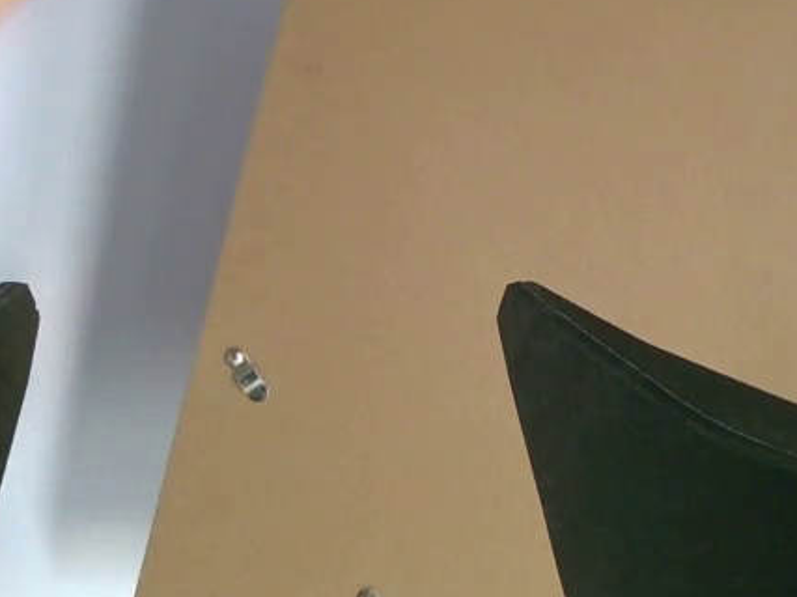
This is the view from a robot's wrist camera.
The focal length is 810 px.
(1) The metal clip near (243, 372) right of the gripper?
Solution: No.
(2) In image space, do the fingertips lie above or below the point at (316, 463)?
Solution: Above.
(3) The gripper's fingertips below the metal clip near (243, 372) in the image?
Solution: No.
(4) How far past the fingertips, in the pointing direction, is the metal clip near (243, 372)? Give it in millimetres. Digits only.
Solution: 57
